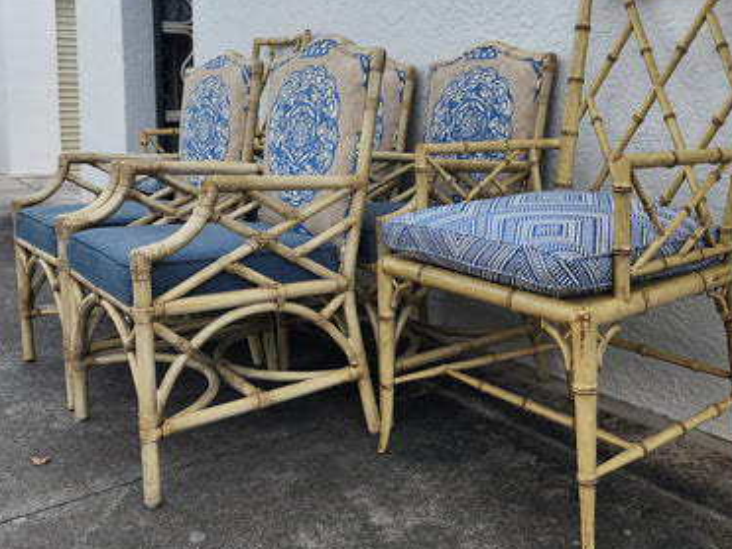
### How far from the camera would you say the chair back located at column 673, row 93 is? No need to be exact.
1.8 m.

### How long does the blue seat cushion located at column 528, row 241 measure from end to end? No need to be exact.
0.5 m.

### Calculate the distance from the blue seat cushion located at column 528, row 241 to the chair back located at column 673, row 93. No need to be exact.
0.6 m.

